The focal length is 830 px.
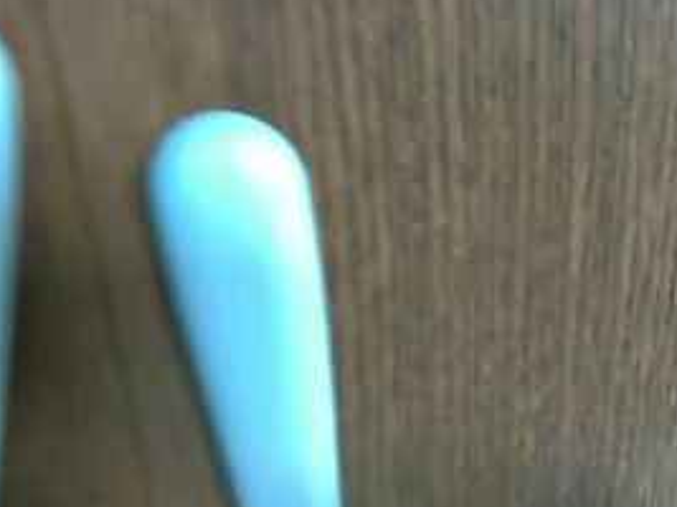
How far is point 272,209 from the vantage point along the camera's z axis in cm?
11.7

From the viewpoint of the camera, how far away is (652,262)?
11.8cm

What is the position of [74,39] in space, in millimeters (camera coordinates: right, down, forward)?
(-35, -29, 120)

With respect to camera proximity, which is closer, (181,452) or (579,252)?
(579,252)

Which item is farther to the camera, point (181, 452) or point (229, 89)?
point (181, 452)

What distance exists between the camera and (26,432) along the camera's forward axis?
142 millimetres

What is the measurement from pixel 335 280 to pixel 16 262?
0.157 feet

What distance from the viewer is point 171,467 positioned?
141 mm

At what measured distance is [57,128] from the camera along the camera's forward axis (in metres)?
0.124

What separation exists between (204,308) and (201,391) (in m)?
0.020

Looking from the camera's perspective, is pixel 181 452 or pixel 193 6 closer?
pixel 193 6

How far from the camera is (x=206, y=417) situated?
137mm

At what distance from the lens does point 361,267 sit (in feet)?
0.410

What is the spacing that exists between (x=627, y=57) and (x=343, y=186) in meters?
0.044

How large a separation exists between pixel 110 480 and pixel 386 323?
0.183 ft

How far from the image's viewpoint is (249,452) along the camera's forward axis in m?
0.128

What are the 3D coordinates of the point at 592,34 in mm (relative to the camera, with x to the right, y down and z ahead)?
(34, -30, 109)

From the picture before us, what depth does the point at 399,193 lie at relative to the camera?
0.395 feet

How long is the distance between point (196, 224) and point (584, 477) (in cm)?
7.4

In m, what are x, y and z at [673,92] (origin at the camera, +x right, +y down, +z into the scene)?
(0.046, -0.022, 0.110)
